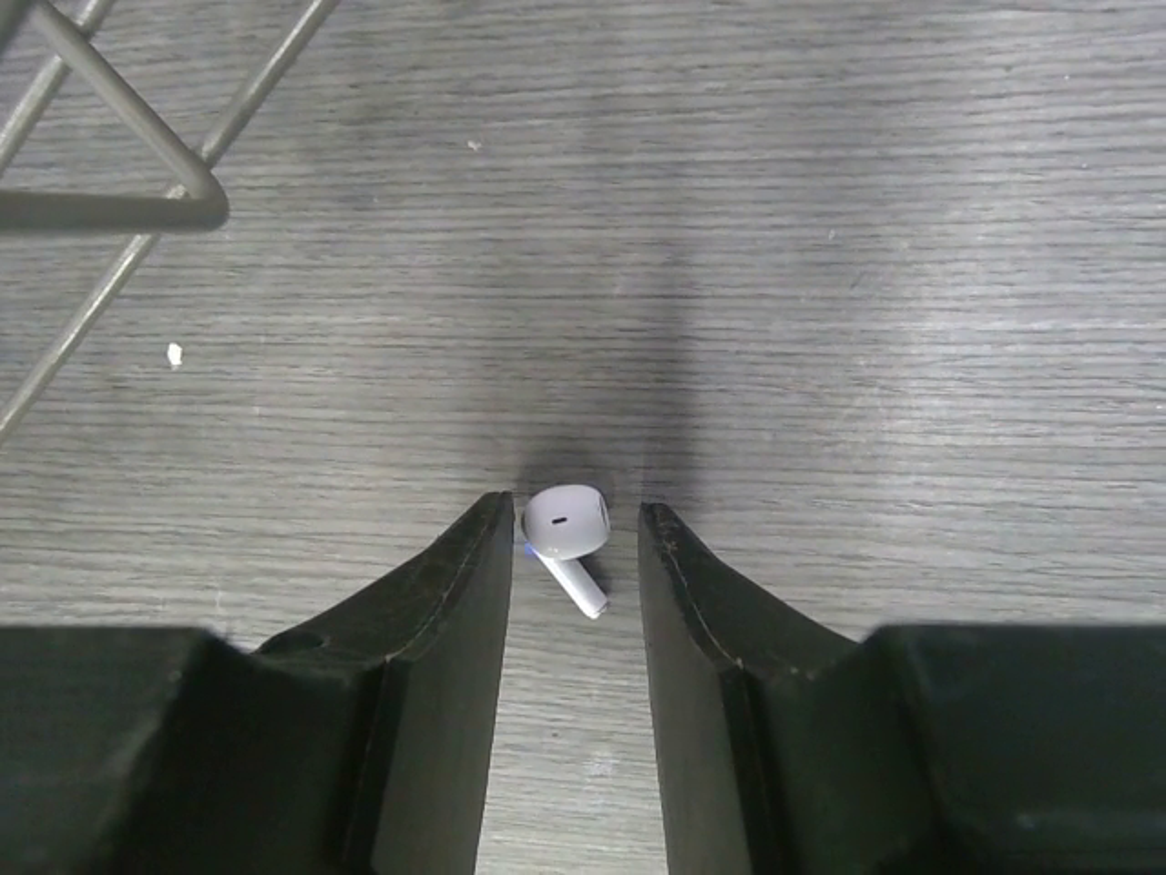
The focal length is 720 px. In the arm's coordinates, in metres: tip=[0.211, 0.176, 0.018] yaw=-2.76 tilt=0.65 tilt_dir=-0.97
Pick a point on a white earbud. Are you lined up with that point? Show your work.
White earbud: at (565, 518)
Where the gripper would land if lowered straight down: (572, 522)
Gap right in the image ~ 0.000 m
Gap up in the image ~ 0.002 m
Image right, in the arm's axes = (cos(yaw), sin(yaw)) = (cos(-2.76), sin(-2.76)) = (-0.928, -0.372)
Image up, in the arm's axes = (-sin(yaw), cos(yaw)) = (0.372, -0.928)
Move = gap right * image right + gap up * image up = 0.000 * (-0.928, -0.372) + 0.002 * (0.372, -0.928) = (0.001, -0.002) m
Target = tip + move = (0.211, 0.176) + (0.001, -0.002) = (0.212, 0.174) m
Distance to move = sqrt(0.001**2 + (-0.002)**2) = 0.002 m
Lined up (within 0.02 m)? 0.002 < 0.02, so yes
